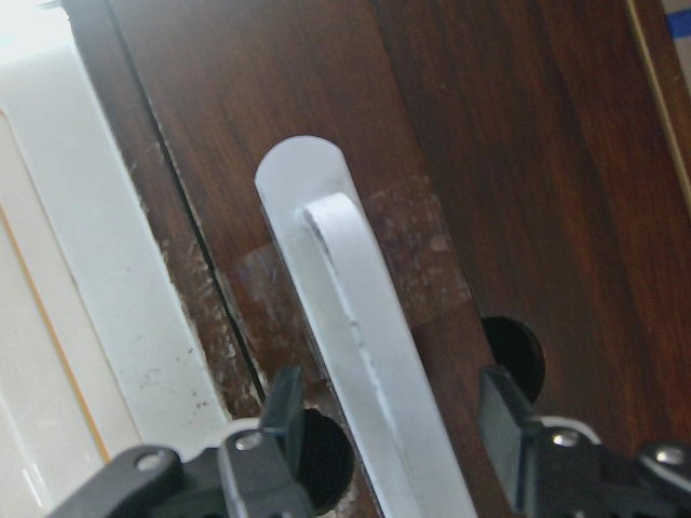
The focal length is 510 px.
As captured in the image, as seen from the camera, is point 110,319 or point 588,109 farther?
point 588,109

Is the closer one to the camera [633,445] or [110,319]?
[110,319]

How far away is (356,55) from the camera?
0.17m

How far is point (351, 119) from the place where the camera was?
0.17 meters

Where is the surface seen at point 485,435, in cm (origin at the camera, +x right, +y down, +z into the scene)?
(3.9, 5.3, 14.9)

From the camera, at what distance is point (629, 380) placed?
19.2 centimetres

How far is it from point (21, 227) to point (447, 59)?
5.85 inches

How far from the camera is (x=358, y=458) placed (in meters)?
0.17

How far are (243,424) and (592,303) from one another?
0.14 meters

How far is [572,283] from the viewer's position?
187mm

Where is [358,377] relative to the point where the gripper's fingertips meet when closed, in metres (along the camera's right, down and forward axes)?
(-0.010, -0.001, -0.002)

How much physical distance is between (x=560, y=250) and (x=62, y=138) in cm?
17.3

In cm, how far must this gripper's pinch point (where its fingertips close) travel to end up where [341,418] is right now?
2.2

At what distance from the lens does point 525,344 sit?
18.3 centimetres

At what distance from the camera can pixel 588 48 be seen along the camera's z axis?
0.611 ft

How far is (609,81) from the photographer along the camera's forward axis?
0.617 ft

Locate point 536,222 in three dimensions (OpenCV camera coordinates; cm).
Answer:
(6.6, -1.2, 18.3)

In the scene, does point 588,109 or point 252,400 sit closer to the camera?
point 252,400

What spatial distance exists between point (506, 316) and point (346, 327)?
0.207 feet

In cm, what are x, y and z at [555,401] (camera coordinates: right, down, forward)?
(7.4, 5.4, 18.6)

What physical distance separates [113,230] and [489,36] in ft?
0.47

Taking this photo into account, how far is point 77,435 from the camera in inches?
6.25

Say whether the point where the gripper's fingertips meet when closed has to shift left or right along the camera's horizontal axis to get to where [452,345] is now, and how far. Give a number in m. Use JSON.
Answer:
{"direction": "right", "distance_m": 0.023}

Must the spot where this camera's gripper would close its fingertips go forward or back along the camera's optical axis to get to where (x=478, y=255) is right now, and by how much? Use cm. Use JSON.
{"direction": "forward", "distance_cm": 2.0}

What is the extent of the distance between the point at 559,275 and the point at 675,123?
75 millimetres
